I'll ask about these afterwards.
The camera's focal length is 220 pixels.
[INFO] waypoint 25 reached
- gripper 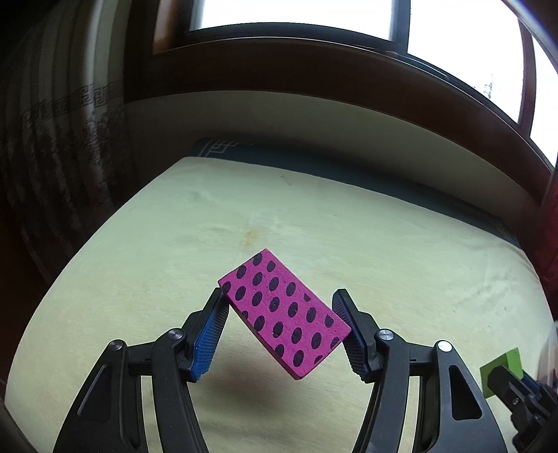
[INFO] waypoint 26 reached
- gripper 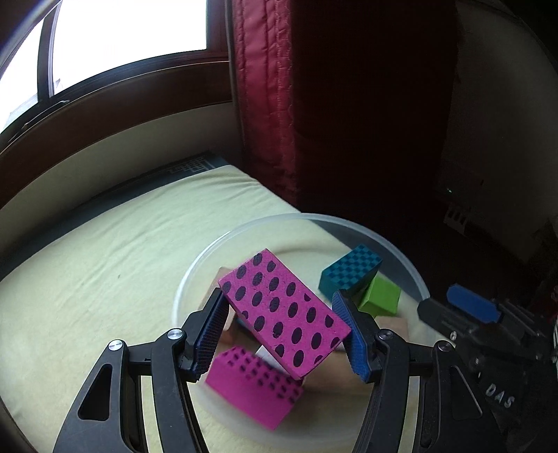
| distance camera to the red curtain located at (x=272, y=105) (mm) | 317 |
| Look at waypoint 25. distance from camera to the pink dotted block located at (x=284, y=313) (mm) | 81 |
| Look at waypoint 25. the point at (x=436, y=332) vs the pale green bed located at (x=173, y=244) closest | point at (x=436, y=332) |
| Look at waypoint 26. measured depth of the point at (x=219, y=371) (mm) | 115 |
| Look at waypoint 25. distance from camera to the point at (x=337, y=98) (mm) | 304 |
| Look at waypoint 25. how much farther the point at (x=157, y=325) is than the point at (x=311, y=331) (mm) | 51 |
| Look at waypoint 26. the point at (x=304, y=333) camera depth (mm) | 78 |
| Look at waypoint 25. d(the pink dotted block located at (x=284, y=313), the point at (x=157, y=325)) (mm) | 107 |
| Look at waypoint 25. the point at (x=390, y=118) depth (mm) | 301 |
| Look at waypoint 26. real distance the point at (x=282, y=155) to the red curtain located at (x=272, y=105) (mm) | 94 |
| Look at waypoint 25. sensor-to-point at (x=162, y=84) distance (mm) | 329 |
